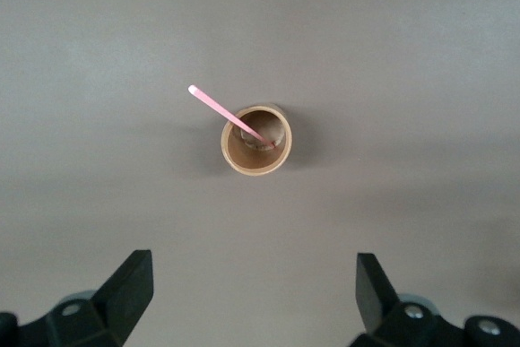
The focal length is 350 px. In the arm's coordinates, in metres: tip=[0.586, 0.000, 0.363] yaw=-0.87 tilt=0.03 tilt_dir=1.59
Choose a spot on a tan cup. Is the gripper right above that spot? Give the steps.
Tan cup: pixel (247, 154)
Spot straight below the gripper: (273, 163)
Offset right in the image: about -0.037 m
Offset up in the image: about 0.001 m
Image right, in the arm's axes = (cos(yaw), sin(yaw)) = (cos(-0.87), sin(-0.87)) = (0.645, -0.764)
Image up, in the arm's axes = (-sin(yaw), cos(yaw)) = (0.764, 0.645)
Move = offset right * image right + offset up * image up = -0.037 * (0.645, -0.764) + 0.001 * (0.764, 0.645) = (-0.023, 0.029) m
Goal = tip + move = (0.586, 0.000) + (-0.023, 0.029) = (0.563, 0.029) m
Distance to move = sqrt((-0.023)^2 + 0.029^2) = 0.037 m
Lined up (within 0.02 m)? 0.037 >= 0.02, so no
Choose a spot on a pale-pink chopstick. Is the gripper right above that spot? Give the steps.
Pale-pink chopstick: pixel (221, 108)
Spot straight below the gripper: (273, 163)
Offset right in the image: about -0.052 m
Offset up in the image: about 0.065 m
Image right, in the arm's axes = (cos(yaw), sin(yaw)) = (cos(-0.87), sin(-0.87)) = (0.645, -0.764)
Image up, in the arm's axes = (-sin(yaw), cos(yaw)) = (0.764, 0.645)
Move = offset right * image right + offset up * image up = -0.052 * (0.645, -0.764) + 0.065 * (0.764, 0.645) = (0.016, 0.082) m
Goal = tip + move = (0.586, 0.000) + (0.016, 0.082) = (0.602, 0.082) m
Distance to move = sqrt(0.016^2 + 0.082^2) = 0.084 m
Lined up (within 0.02 m)? 0.084 >= 0.02, so no
